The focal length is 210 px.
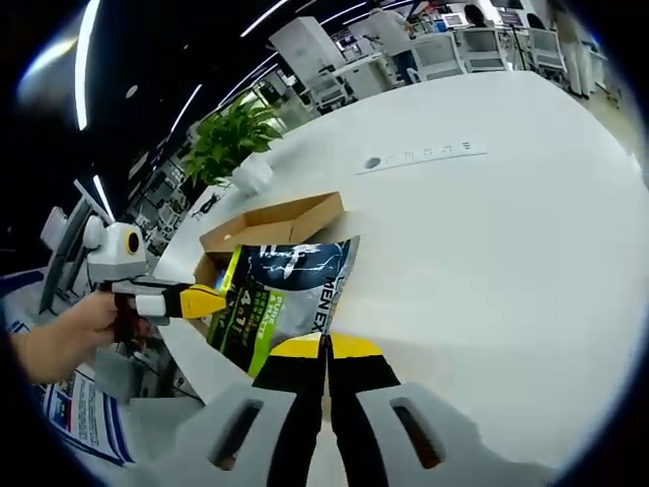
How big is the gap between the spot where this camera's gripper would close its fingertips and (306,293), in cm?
3.7

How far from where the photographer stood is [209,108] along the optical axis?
477.8 centimetres

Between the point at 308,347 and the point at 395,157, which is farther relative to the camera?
the point at 395,157

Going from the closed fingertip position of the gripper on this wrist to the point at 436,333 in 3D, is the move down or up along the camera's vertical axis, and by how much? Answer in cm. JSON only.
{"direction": "down", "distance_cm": 4.6}

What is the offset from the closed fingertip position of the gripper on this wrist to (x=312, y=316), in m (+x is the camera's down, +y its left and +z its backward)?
(-0.004, 0.020, -0.009)

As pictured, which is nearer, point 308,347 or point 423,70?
point 308,347

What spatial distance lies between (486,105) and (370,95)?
270.5 centimetres

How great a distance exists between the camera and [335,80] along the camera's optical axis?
2433 mm

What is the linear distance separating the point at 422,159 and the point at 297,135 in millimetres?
748

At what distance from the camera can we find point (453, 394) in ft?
0.47

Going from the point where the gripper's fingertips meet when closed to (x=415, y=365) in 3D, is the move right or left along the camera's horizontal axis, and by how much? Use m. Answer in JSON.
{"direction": "right", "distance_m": 0.084}

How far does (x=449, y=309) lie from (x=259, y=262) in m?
0.21

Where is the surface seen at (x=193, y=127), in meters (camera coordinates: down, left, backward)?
(-3.460, 4.061, -4.967)

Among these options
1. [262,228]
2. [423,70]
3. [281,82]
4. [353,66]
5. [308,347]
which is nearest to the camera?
[308,347]

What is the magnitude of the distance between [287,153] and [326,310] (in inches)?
32.32

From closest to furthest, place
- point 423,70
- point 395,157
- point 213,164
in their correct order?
point 395,157
point 213,164
point 423,70

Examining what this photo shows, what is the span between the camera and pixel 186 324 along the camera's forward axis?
0.50 m

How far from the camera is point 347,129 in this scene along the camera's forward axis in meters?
0.66

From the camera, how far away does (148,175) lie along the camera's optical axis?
4.84 metres

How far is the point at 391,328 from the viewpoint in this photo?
0.746ft

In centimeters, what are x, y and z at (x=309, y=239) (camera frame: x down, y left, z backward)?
(0.0, 3.0, -40.8)

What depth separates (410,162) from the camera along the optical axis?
15.04 inches

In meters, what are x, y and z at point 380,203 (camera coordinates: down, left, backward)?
(-0.064, -0.096, -0.361)

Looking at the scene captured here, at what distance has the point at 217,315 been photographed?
19.3 centimetres

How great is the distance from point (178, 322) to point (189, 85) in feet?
17.26

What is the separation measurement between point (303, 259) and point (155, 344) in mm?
2711
